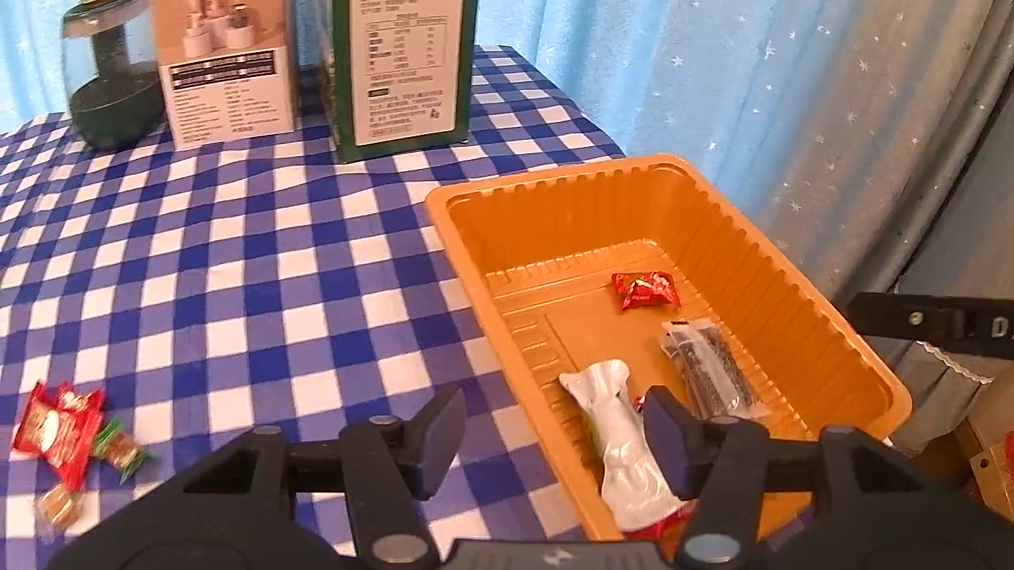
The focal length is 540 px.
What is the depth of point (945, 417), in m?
1.020
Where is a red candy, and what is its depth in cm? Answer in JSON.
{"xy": [644, 288], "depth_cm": 37.2}
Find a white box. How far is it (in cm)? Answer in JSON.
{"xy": [229, 44], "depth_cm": 39.2}
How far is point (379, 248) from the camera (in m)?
0.379
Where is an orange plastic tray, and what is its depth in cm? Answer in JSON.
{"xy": [761, 300], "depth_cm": 35.3}
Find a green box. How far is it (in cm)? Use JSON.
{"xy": [400, 37], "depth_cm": 39.5}
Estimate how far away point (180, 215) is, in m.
0.366
